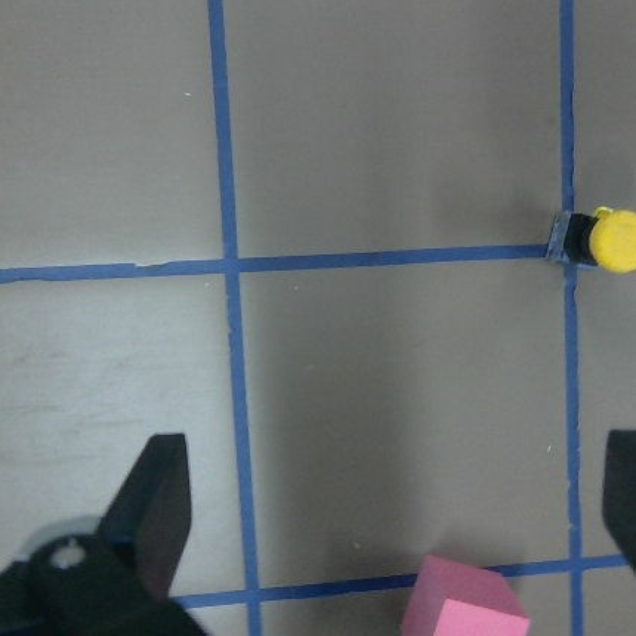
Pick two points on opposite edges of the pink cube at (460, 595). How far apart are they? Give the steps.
Physical size ≈ 7.1 cm
Opposite edges: (413, 595), (515, 595)
Size in pixels = 515 - 413 = 102 px
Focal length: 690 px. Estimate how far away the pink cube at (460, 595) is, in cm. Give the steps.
Depth = focal length * physical size / size in pixels = 690 * 7.1 / 102 = 48.0 cm
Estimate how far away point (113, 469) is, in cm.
47.8
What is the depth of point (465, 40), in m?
0.473
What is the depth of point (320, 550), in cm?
49.8
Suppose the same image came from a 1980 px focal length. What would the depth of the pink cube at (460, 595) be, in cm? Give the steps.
Depth = focal length * physical size / size in pixels = 1980 * 7.1 / 102 = 137.8 cm
